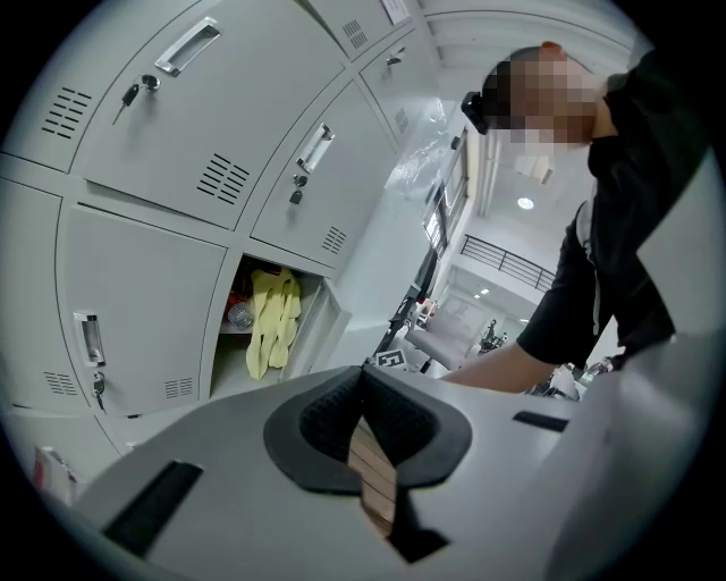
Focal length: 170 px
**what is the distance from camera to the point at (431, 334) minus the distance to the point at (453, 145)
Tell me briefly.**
Roughly -317mm.

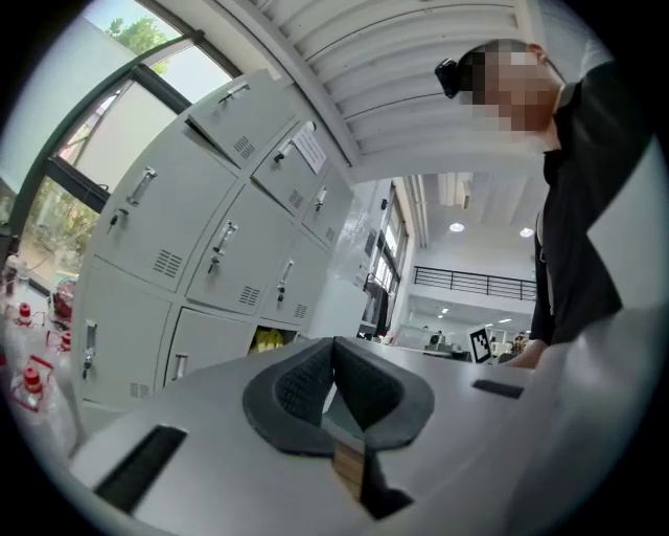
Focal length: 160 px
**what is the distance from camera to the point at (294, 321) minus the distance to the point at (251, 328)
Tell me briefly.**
Roughly 181mm.

